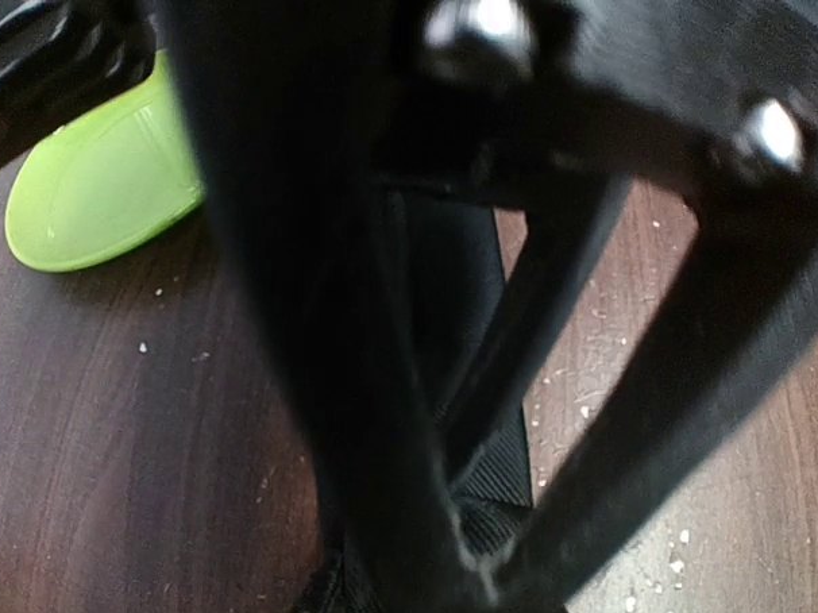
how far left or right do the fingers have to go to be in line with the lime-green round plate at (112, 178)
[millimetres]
left: 147 millimetres
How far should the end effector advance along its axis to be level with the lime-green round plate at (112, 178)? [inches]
~4.7 inches
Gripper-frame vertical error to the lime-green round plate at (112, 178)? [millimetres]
up: 84 millimetres
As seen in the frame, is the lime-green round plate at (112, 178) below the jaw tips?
no
